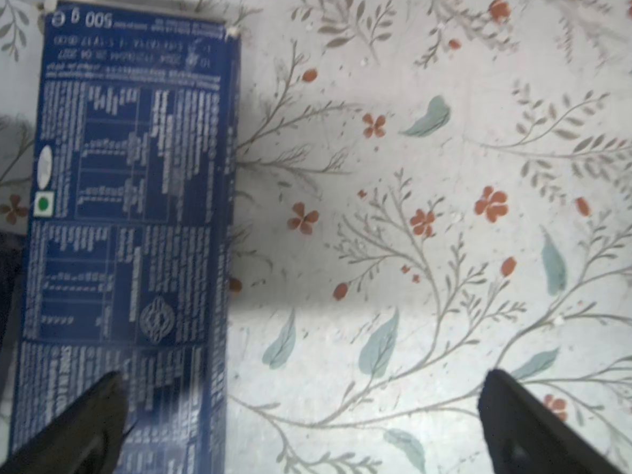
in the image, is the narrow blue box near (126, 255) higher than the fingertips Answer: yes
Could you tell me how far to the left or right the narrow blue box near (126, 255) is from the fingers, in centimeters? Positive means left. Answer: +6.3
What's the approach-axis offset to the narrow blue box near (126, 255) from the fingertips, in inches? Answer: 1.6
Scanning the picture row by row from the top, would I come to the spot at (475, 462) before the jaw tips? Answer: no
